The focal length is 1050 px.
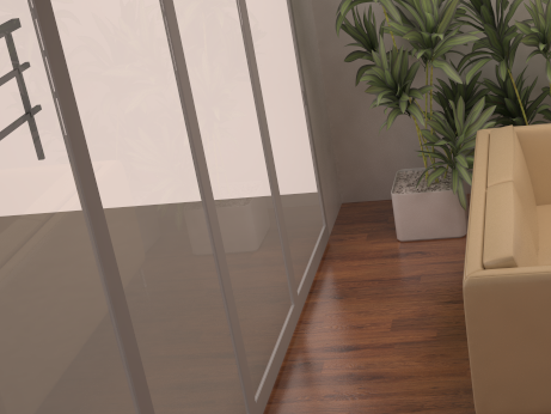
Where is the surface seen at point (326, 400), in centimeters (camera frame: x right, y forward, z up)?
(24, 482, -89)

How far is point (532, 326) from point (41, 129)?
2022mm

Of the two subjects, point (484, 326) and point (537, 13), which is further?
point (537, 13)

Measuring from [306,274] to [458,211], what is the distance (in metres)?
1.03

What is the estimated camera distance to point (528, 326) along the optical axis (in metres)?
3.97

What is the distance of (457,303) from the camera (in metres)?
5.46

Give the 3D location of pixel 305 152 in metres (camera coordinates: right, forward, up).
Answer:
(0.18, 6.06, 0.31)

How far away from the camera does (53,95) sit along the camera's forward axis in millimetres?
3022

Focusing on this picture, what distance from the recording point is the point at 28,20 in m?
2.92

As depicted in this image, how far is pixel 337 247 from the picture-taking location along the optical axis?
21.0 ft

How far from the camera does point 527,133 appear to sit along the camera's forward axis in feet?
17.8

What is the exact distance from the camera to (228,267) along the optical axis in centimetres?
447

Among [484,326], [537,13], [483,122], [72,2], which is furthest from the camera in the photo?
[483,122]

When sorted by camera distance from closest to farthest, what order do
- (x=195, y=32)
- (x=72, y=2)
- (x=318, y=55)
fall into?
(x=72, y=2), (x=195, y=32), (x=318, y=55)

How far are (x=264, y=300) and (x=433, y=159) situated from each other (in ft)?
5.85

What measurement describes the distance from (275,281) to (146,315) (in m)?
1.70

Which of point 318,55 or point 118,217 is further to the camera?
point 318,55

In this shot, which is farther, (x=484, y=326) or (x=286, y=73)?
(x=286, y=73)

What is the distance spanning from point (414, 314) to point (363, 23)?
5.64 ft

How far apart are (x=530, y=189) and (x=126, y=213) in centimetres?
233

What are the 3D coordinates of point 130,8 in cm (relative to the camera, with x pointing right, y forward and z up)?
(-48, 364, 66)

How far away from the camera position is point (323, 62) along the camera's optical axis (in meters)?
6.70

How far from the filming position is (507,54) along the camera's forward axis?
5926mm
